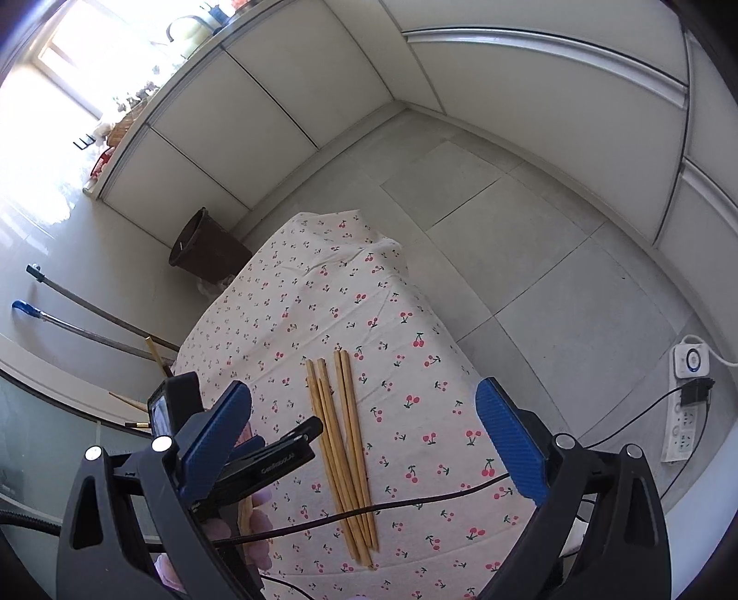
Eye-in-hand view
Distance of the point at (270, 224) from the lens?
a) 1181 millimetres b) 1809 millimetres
a
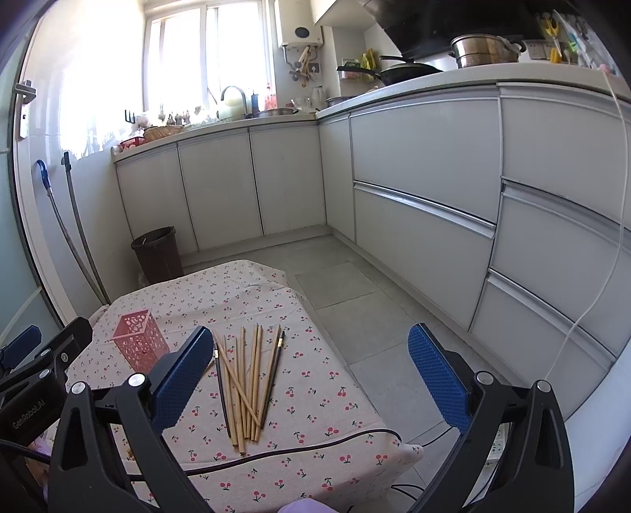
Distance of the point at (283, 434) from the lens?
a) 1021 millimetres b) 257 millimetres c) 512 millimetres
b
